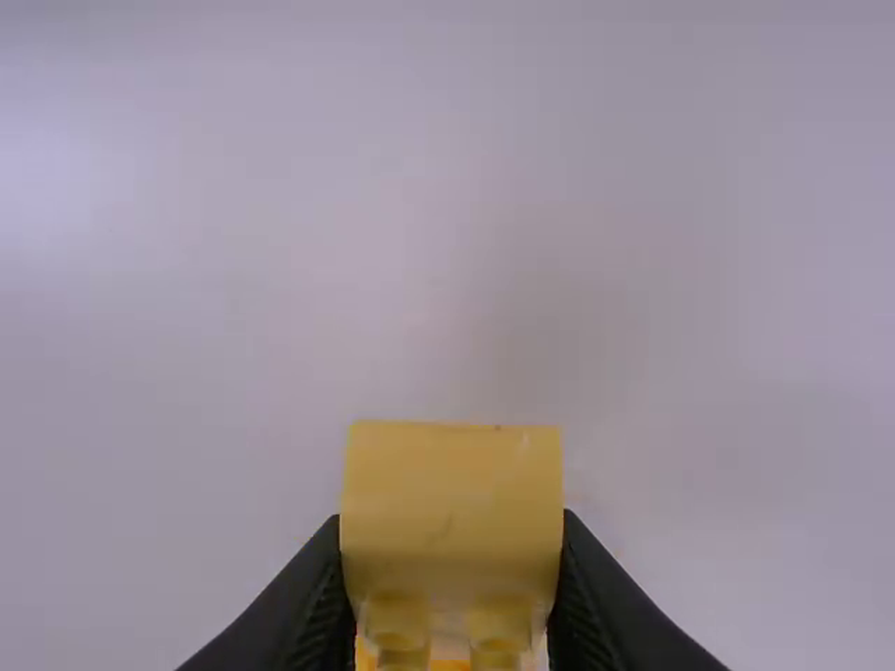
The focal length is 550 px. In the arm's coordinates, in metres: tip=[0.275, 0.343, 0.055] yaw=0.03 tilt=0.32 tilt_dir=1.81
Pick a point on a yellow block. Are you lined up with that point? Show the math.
Yellow block: pixel (450, 505)
Where the gripper would land: (453, 542)
Offset right in the image ≈ 0.000 m
Offset up in the image ≈ 0.013 m
Image right, in the arm's axes = (cos(yaw), sin(yaw)) = (cos(0.03), sin(0.03)) = (1.000, 0.030)
Image up, in the arm's axes = (-sin(yaw), cos(yaw)) = (-0.030, 1.000)
Move = offset right * image right + offset up * image up = 0.000 * (1.000, 0.030) + 0.013 * (-0.030, 1.000) = (0.000, 0.013) m
New position = tip + move = (0.275, 0.343) + (0.000, 0.013) = (0.275, 0.356) m
Distance to move = sqrt(0.000^2 + 0.013^2) = 0.013 m
Lined up (within 0.02 m)? 0.013 < 0.02, so yes
